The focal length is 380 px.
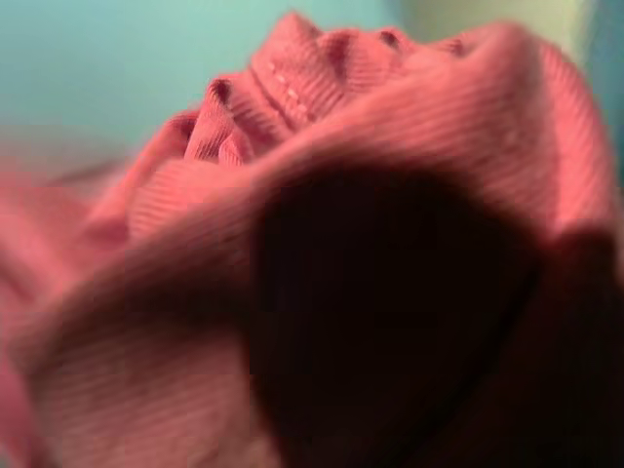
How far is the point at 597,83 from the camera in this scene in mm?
222
